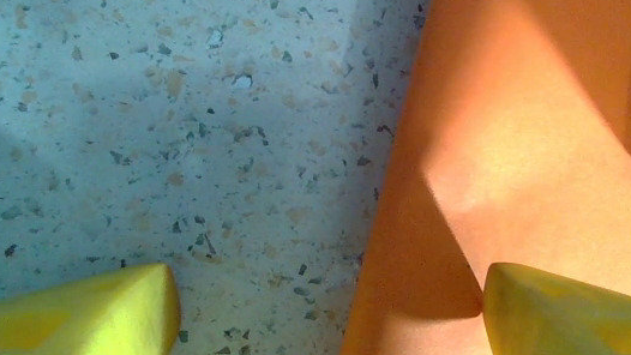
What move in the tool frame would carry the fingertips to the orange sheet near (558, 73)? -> 5.3 centimeters right, 3.3 centimeters up and 3.3 centimeters forward
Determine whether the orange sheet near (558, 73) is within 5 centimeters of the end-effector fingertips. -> nope
